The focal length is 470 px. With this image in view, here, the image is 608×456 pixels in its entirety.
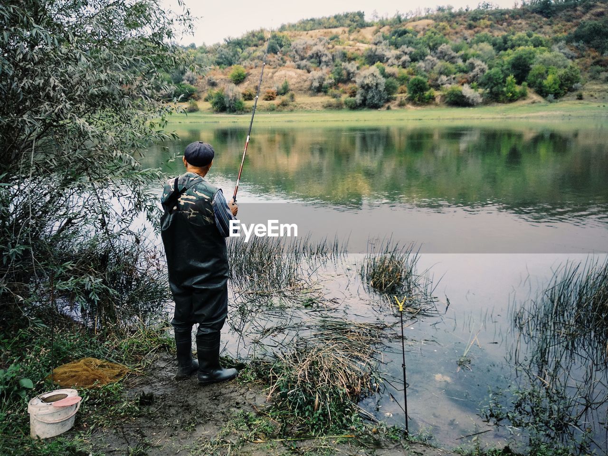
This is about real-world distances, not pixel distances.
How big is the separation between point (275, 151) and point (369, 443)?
2927cm

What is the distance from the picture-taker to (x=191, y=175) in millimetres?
3543

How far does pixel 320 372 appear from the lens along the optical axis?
3.85m

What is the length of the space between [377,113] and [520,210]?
52021 millimetres

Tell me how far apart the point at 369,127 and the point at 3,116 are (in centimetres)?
5106

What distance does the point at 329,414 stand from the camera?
133 inches

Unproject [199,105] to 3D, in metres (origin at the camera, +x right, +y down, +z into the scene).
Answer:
(-14.67, -17.27, 66.50)

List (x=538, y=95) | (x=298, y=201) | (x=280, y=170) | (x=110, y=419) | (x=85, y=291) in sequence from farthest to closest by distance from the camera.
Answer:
(x=538, y=95)
(x=280, y=170)
(x=298, y=201)
(x=85, y=291)
(x=110, y=419)

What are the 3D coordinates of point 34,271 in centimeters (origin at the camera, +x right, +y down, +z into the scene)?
(-237, 39, 415)

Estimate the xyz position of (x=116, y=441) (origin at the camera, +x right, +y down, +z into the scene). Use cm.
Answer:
(-120, 137, 304)

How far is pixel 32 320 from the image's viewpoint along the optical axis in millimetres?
4234

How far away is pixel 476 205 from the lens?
1580 cm

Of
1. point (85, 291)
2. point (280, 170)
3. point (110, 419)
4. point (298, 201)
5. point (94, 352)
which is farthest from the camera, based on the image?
point (280, 170)

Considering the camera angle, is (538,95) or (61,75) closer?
(61,75)

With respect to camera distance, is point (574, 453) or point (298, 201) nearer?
point (574, 453)

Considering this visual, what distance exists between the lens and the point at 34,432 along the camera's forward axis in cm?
299

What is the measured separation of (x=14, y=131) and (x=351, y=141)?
33.5 meters

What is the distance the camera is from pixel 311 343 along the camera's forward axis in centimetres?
464

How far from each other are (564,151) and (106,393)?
29.9 metres

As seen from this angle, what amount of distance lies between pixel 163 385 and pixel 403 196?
14617mm

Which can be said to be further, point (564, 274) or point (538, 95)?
point (538, 95)

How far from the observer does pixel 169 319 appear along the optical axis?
5.43m

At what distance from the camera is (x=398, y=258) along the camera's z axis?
7.45m
